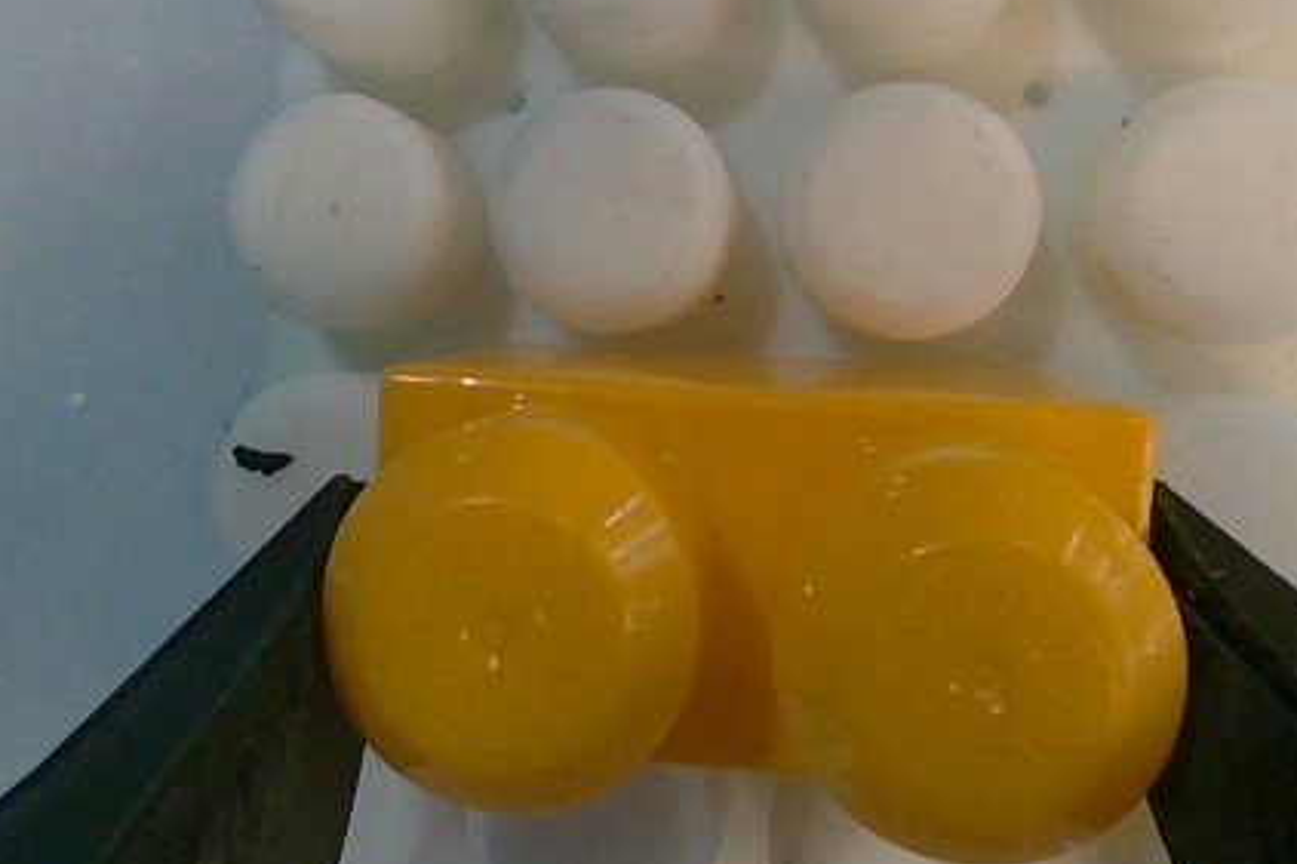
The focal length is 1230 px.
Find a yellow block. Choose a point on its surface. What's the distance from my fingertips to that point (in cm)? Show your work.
Where the fingertips would meet: at (734, 522), depth ≈ 10.2 cm
Yellow block: at (871, 582), depth ≈ 7.7 cm
Ahead = object depth - fingertip depth = 7.7 - 10.2 = -2.5 cm
Right of the fingertips ≈ 0.7 cm
Down from the fingertips ≈ -0.1 cm
Straight-line distance = sqrt(ahead^2 + right^2 + down^2) = sqrt((-2.5)^2 + 0.7^2 + (-0.1)^2) = 2.6 cm
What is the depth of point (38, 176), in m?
0.174
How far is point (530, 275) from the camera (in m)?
0.132
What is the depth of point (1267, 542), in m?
0.118
